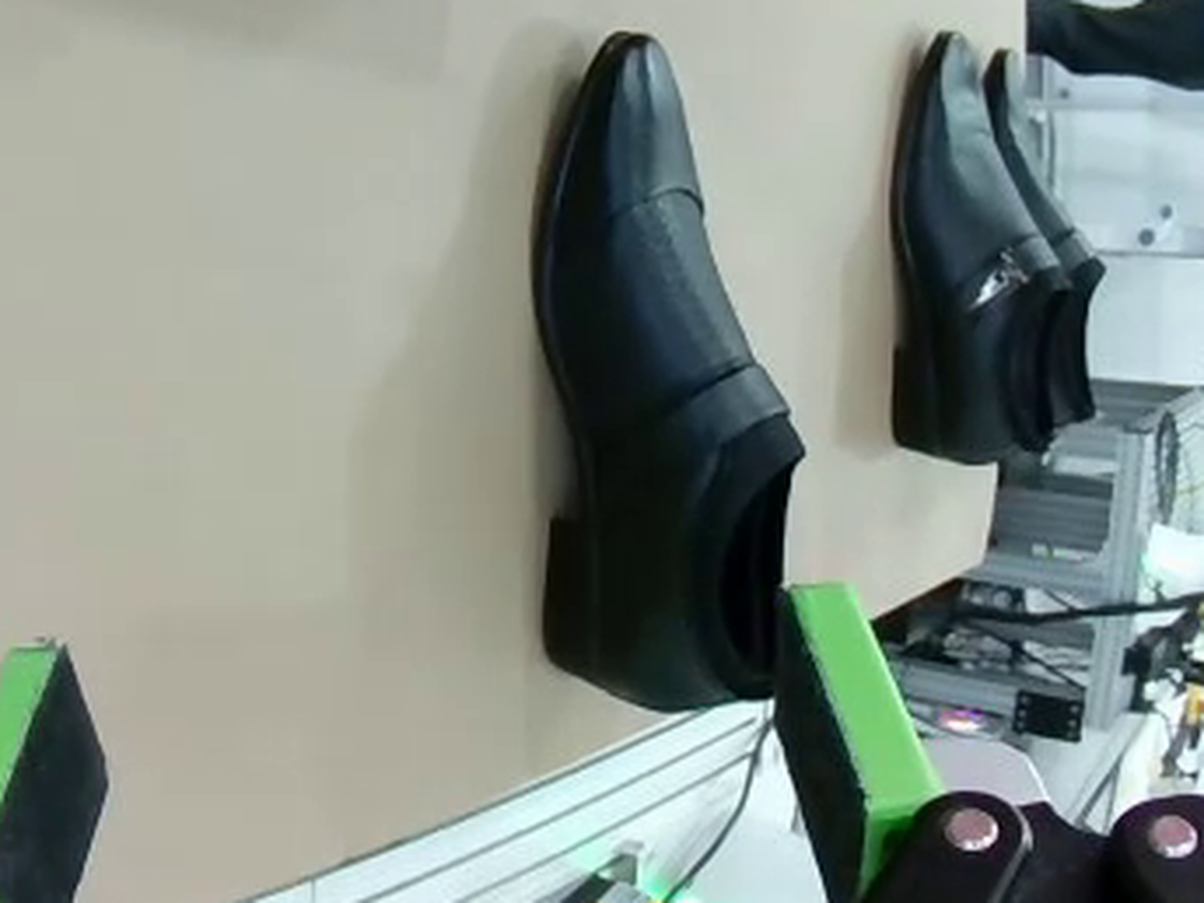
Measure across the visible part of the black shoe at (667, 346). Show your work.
Actual size ≈ 26.1 cm
Edge pixels: (659, 45), (678, 707)
Size in pixels = sqrt((678 - 659)^2 + (707 - 45)^2) = 662 px
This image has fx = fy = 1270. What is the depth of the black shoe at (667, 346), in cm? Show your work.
Depth = focal length * actual size / size in pixels = 1270 * 26.1 / 662 = 50.1 cm
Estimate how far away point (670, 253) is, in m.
0.479
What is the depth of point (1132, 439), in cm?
229.4
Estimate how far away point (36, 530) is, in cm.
34.9
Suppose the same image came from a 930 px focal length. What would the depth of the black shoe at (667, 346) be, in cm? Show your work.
Depth = focal length * actual size / size in pixels = 930 * 26.1 / 662 = 36.7 cm
